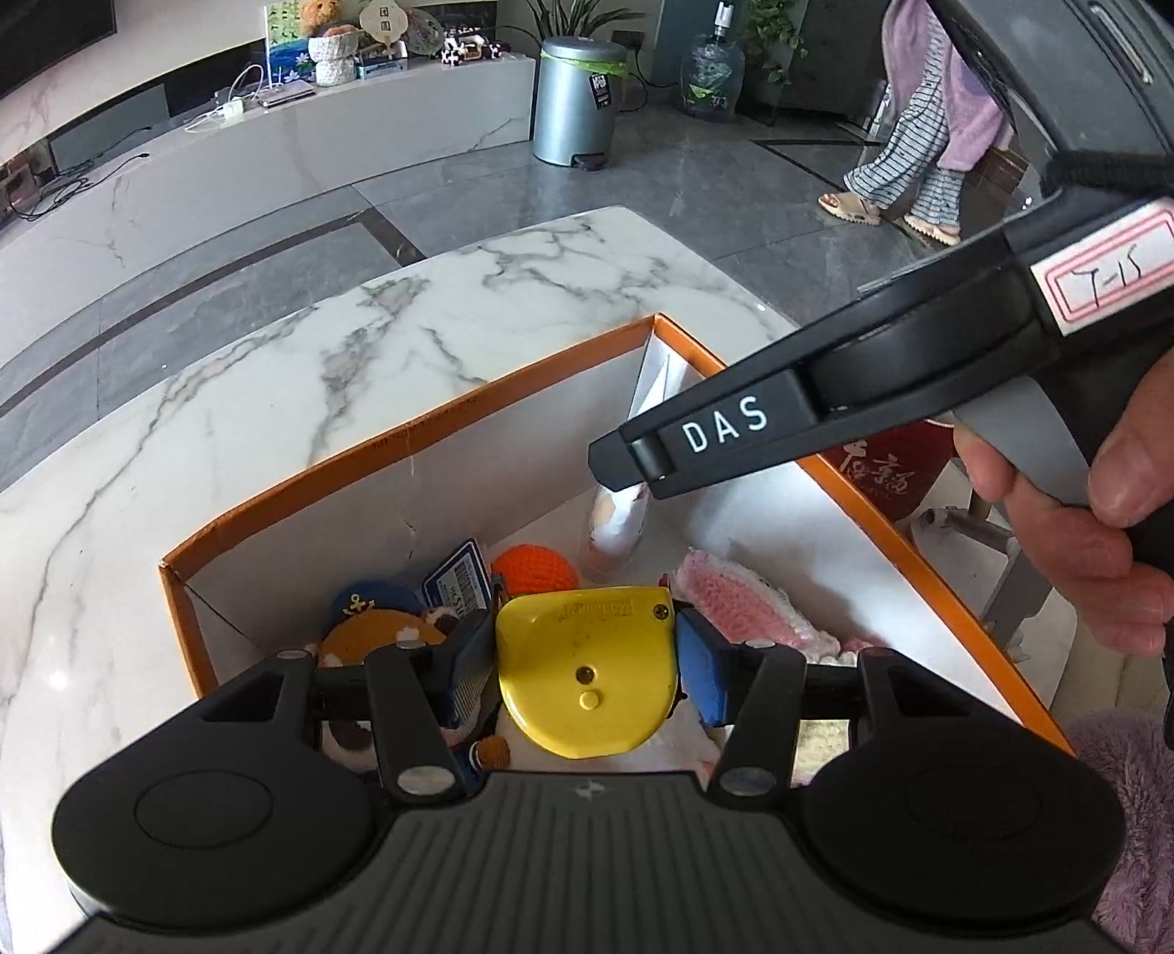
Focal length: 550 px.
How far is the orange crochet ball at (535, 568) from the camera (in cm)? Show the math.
Real size ≈ 3.4 cm
Opposite edges: (491, 575), (571, 563)
Apparent size = √((571 − 491)² + (575 − 563)²) = 81 px
Distance from the camera = focal length × real size / apparent size = 550 × 3.4 / 81 = 23.1 cm
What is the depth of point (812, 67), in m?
1.70
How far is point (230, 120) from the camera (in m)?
0.89
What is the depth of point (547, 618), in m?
0.12
